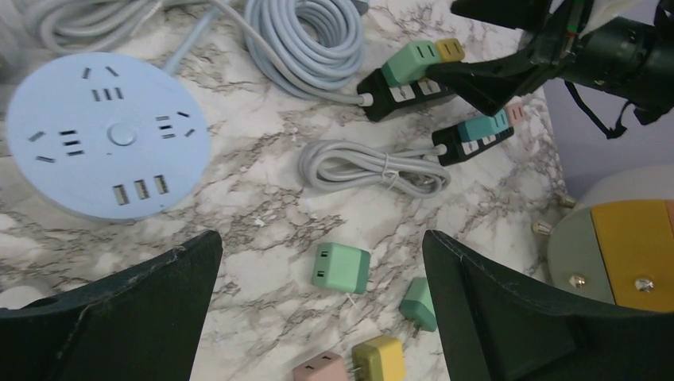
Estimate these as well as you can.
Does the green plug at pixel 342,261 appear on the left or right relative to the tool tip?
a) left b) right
b
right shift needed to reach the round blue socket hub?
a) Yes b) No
b
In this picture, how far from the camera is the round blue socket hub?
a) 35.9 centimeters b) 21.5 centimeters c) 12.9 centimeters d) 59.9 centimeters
b
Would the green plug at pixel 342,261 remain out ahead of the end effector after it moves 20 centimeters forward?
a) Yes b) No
b
